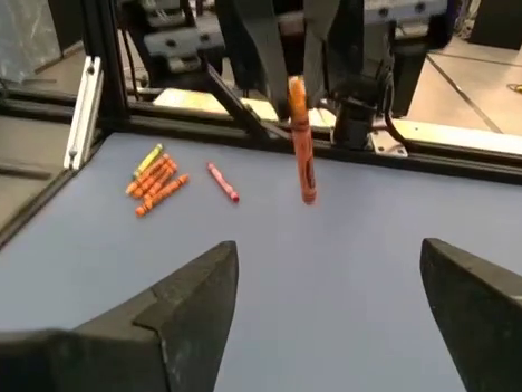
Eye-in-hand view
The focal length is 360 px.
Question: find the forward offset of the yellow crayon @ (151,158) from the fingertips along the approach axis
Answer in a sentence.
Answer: Projected onto the approach axis, the distance from the fingertips to the yellow crayon @ (151,158) comes to 36.9 cm.

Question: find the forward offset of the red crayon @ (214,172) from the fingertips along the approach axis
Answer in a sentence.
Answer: Projected onto the approach axis, the distance from the fingertips to the red crayon @ (214,172) comes to 36.2 cm.

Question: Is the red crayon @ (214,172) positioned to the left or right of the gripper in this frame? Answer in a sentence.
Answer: The red crayon @ (214,172) lies to the gripper's left.

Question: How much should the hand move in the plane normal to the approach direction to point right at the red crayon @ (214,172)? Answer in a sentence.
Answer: In the end effector's frame, pointing the fingers straight at the red crayon @ (214,172) calls for a shift of 11.5 cm to the left and 7.9 cm down.

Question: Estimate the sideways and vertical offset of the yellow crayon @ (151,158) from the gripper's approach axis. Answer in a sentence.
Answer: The in-plane displacement from the gripper axis to the yellow crayon @ (151,158) amounts to 19.9 cm to the left and 6.1 cm down.

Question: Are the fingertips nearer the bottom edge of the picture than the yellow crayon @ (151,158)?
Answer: Yes.

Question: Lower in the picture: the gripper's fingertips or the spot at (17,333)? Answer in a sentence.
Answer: The spot at (17,333) is lower in the picture.

